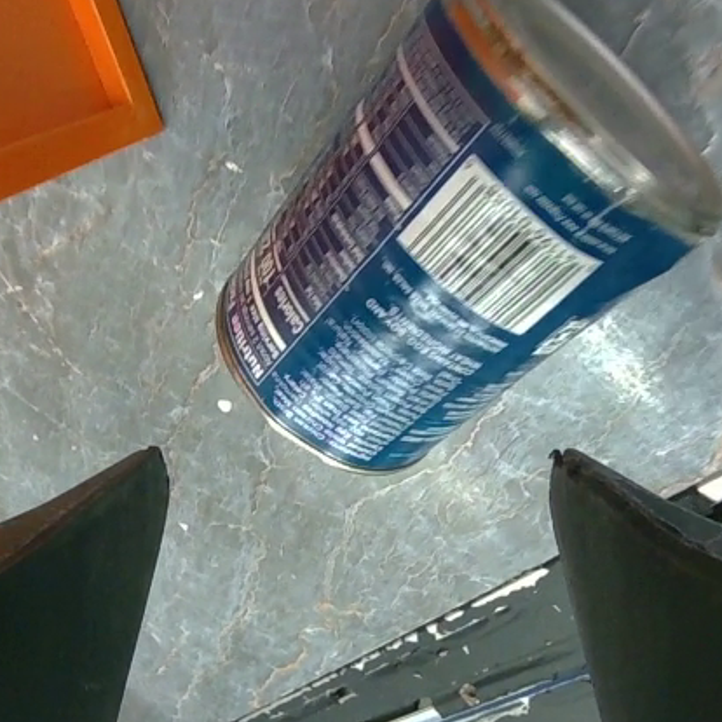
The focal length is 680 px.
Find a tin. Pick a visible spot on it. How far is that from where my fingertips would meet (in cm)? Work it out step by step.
Where the fingertips would meet: pixel (356, 475), depth ≈ 14.9 cm
Tin: pixel (506, 187), depth ≈ 13.3 cm
Ahead = object depth - fingertip depth = 13.3 - 14.9 = -1.6 cm
Right of the fingertips ≈ 3.0 cm
Down from the fingertips ≈ -5.8 cm
Straight-line distance = √(ahead² + right² + down²) = √((-1.6)² + 3.0² + (-5.8)²) = 6.7 cm
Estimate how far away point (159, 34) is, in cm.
22.6
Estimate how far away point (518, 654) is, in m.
0.34
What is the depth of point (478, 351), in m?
0.16
